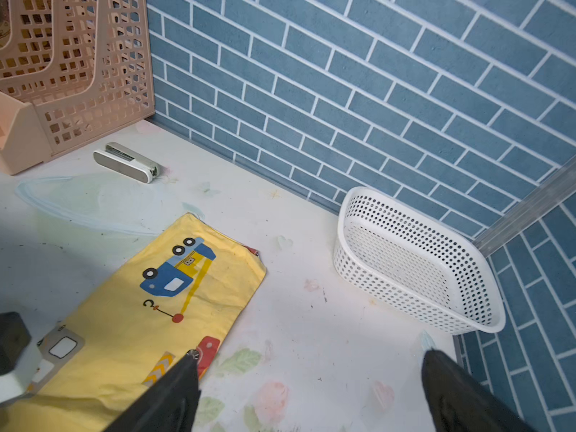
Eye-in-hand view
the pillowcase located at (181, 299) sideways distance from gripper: Left by 18.8 cm.
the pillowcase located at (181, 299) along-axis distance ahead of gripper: 21.3 cm.
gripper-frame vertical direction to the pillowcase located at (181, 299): Down.
